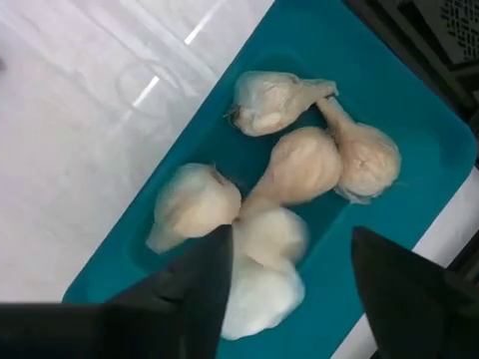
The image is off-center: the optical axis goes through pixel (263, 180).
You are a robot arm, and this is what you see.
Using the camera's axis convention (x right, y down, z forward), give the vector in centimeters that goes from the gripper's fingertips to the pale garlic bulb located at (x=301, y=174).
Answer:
[0.9, -2.2, 5.7]
